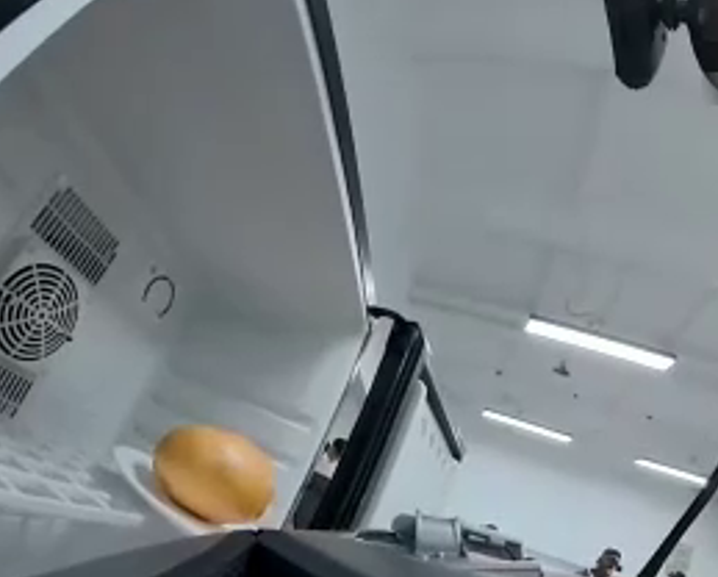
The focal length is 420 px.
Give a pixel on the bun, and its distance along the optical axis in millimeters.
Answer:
[214,470], 281 millimeters

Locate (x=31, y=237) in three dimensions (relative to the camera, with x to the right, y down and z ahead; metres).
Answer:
(-0.239, -0.044, 0.251)

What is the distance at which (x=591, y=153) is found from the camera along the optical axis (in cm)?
289.4

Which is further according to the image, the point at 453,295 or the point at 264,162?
the point at 453,295

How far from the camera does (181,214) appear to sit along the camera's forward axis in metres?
0.322

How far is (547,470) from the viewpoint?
18.380ft

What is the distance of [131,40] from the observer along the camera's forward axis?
185mm

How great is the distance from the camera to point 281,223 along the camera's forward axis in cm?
30.6

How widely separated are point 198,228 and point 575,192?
3.456 m

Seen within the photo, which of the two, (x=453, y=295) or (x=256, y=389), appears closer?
(x=256, y=389)

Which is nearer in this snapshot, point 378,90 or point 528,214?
point 378,90

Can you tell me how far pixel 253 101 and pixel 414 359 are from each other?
29.4 cm

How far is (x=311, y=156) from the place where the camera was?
9.63 inches

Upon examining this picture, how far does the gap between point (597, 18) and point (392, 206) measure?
6.561ft

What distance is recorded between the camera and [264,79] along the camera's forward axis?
0.663 ft

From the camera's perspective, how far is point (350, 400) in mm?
404

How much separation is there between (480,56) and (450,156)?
0.869 metres

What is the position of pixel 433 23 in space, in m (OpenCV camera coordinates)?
(0.529, -1.678, 2.522)
